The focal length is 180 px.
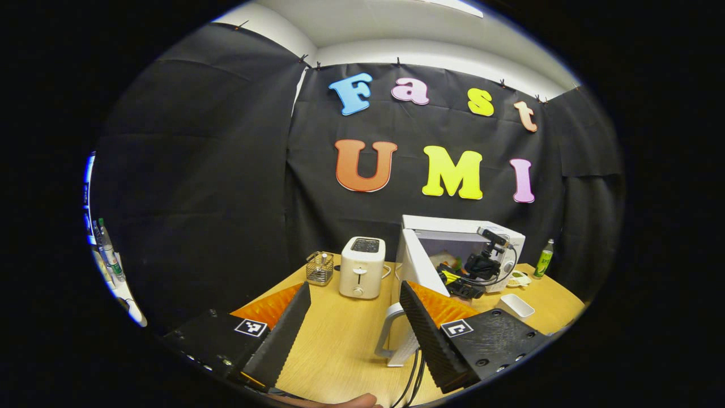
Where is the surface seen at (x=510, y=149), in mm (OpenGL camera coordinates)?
(910, 398, -767)

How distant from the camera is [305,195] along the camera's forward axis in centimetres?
94.1

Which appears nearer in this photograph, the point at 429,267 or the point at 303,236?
the point at 429,267

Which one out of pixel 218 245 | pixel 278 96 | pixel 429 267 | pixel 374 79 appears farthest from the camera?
pixel 374 79

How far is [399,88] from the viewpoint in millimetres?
856

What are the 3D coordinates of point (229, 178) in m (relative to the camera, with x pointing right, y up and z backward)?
(-0.590, 0.146, -0.644)

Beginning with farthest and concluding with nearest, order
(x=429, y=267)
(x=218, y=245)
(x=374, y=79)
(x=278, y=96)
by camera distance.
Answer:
(x=374, y=79)
(x=278, y=96)
(x=218, y=245)
(x=429, y=267)

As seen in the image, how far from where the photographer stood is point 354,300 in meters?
0.474

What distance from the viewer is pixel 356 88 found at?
0.885 meters

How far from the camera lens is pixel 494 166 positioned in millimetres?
804

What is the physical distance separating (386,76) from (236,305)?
1.753 metres

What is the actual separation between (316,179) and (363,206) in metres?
0.298

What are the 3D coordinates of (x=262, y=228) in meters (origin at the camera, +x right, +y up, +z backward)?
(-0.504, -0.120, -0.823)

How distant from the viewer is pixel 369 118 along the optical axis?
89.7 centimetres

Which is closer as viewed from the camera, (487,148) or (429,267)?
(429,267)

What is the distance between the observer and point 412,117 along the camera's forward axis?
87.0 cm

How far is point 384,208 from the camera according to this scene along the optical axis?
0.909m

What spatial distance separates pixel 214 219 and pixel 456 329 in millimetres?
877

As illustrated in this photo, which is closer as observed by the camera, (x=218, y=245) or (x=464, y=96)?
(x=218, y=245)

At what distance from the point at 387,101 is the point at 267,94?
2.246ft

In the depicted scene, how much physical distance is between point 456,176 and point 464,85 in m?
0.743

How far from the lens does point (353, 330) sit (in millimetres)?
337

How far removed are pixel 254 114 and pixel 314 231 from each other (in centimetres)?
78.4
